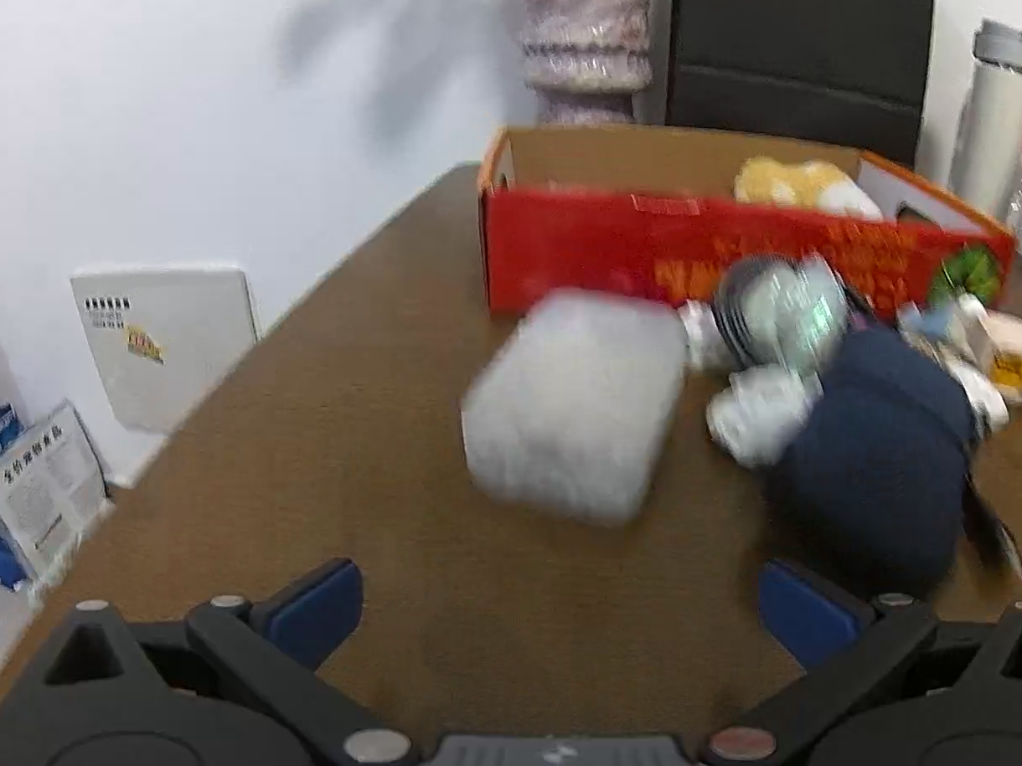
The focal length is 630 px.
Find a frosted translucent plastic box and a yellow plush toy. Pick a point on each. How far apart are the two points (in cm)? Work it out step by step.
Frosted translucent plastic box: at (568, 413), depth ≈ 19.5 cm
Yellow plush toy: at (814, 183), depth ≈ 44.6 cm
Gap in the image plane ≈ 26.8 cm
Depth gap = 44.6 - 19.5 = 25.1 cm
Distance = sqrt(gap in the image plane^2 + depth gap^2) = sqrt(26.8^2 + 25.1^2) = 36.7 cm
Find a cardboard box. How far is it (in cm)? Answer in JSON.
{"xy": [628, 210], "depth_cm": 29.4}
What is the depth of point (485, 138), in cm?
68.0
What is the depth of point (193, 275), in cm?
81.2
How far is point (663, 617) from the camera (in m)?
0.17
